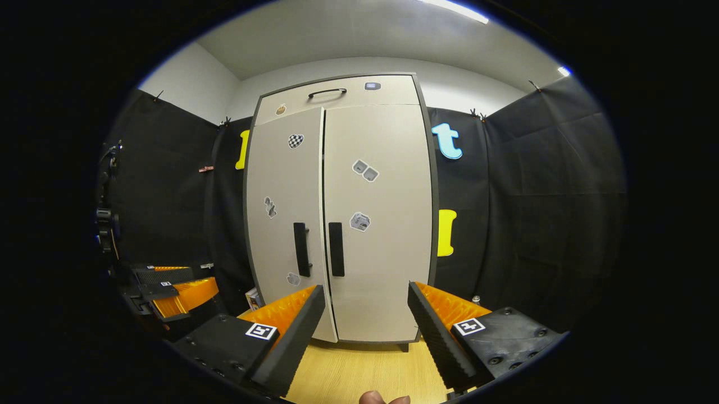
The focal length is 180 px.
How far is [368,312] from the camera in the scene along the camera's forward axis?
1.310ft

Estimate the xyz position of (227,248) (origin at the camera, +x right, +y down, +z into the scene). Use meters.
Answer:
(-0.826, 0.294, 0.861)

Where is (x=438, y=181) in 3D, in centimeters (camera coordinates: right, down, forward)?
(48.2, -17.4, 102.2)

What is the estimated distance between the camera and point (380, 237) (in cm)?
39.4

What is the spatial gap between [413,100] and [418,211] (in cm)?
34.8

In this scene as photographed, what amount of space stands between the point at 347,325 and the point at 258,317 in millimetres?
445

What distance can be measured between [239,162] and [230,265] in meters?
0.731

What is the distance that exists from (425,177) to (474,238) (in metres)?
0.916

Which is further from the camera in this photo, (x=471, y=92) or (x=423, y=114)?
(x=471, y=92)

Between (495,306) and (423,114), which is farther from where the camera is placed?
(495,306)

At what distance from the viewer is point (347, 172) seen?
0.394 metres

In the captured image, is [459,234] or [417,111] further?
[459,234]

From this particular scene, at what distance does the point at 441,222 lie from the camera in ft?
3.332

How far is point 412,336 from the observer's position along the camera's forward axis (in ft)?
1.324

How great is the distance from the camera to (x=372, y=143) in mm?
393

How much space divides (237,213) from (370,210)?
0.911 metres

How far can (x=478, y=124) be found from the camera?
1.029 meters

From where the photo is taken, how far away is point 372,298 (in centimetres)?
39.8

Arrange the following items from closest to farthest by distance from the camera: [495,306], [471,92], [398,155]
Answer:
1. [398,155]
2. [495,306]
3. [471,92]

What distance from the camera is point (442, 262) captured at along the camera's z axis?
101.0cm

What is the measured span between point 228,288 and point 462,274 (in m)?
1.563

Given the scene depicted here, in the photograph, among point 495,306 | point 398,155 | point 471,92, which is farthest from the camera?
point 471,92

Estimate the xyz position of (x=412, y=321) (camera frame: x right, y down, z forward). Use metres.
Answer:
(0.149, 0.375, 0.399)
